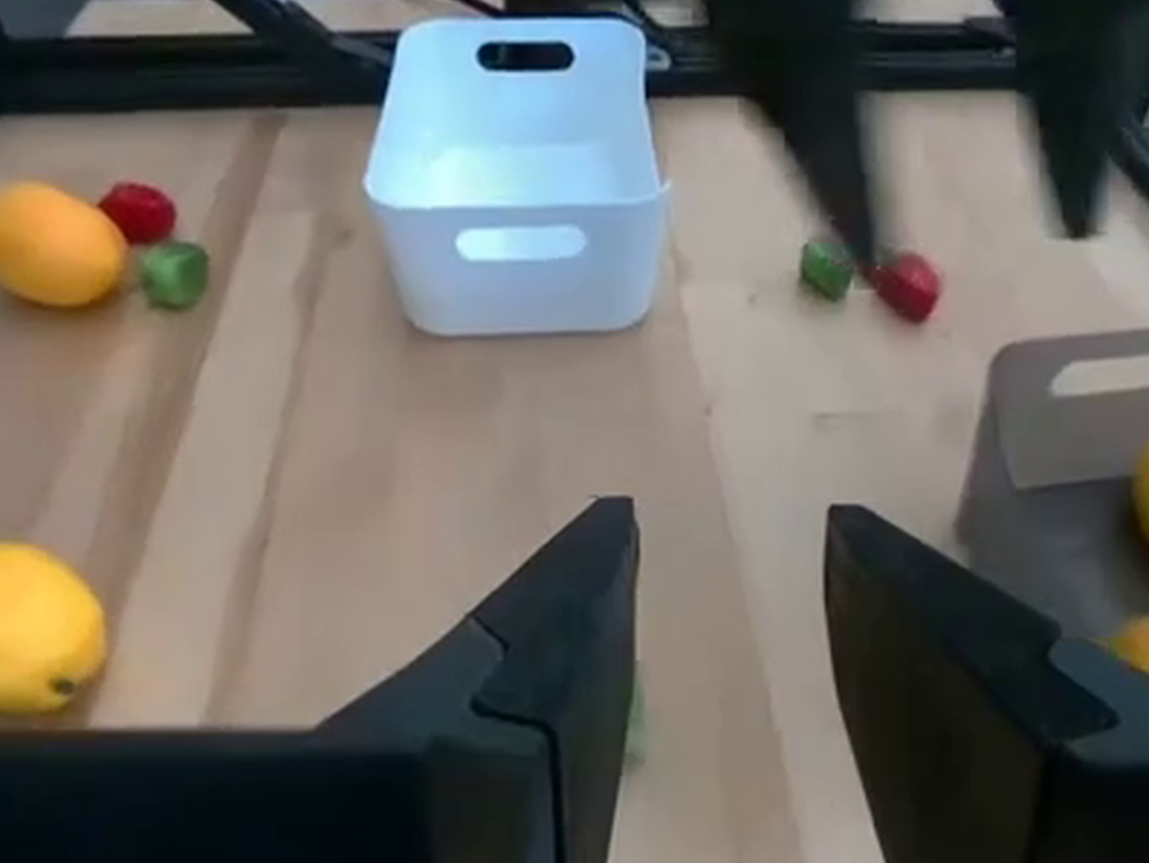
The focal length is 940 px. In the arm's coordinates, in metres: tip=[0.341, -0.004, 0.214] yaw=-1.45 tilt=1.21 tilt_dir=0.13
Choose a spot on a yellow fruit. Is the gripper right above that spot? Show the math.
Yellow fruit: at (4, 615)
Going straight down, the gripper lands: below the image
Offset right in the image ≈ -0.222 m
Offset up in the image ≈ 0.102 m
Image right, in the arm's axes = (cos(yaw), sin(yaw)) = (cos(-1.45), sin(-1.45)) = (0.121, -0.993)
Image up, in the arm's axes = (-sin(yaw), cos(yaw)) = (0.993, 0.121)
Move = offset right × image right + offset up × image up = -0.222 × (0.121, -0.993) + 0.102 × (0.993, 0.121) = (0.074, 0.233) m
Target = tip + move = (0.341, -0.004) + (0.074, 0.233) = (0.415, 0.229) m
Length of the move = √(0.074² + 0.233²) = 0.244 m
Lined up (within 0.02 m)? 0.244 ≥ 0.02, so no
